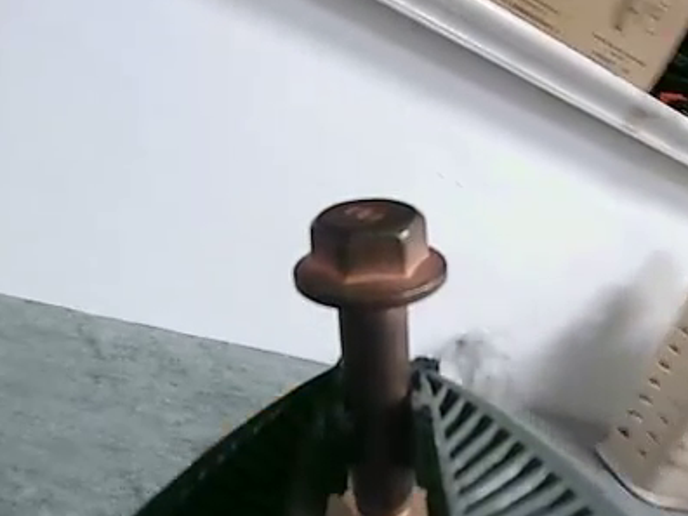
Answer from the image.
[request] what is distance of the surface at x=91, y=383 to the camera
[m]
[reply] 0.424 metres
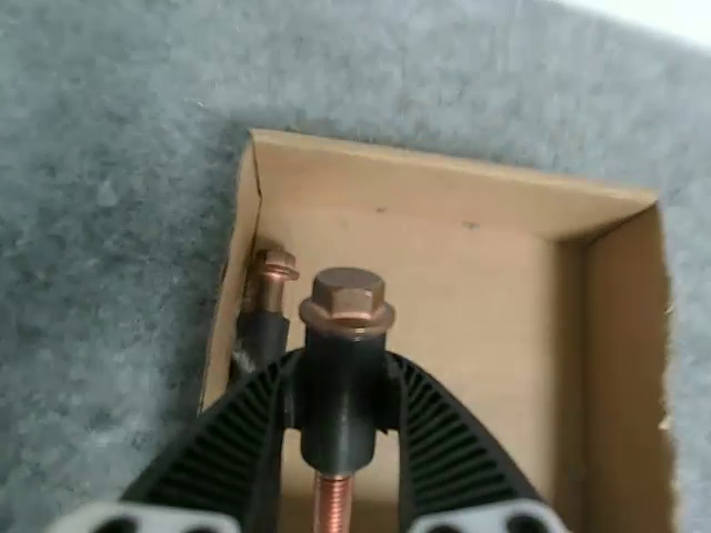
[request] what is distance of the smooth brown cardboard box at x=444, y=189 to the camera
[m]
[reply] 0.209 metres
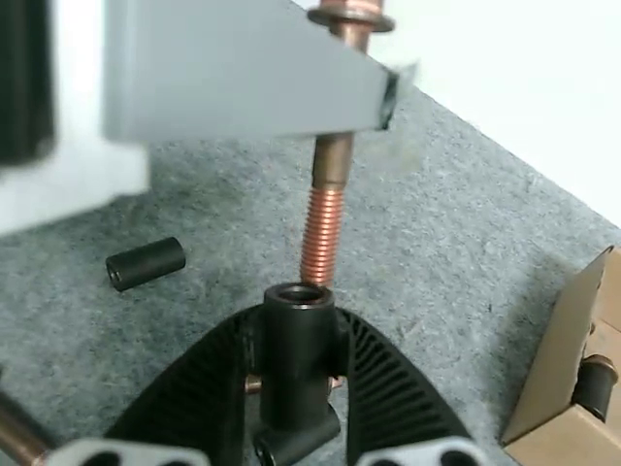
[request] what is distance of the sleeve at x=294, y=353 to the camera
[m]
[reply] 0.112 metres
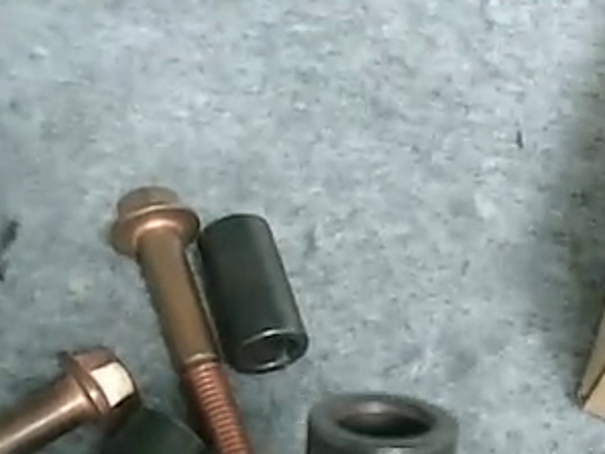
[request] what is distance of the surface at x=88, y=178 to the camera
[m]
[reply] 0.246 metres
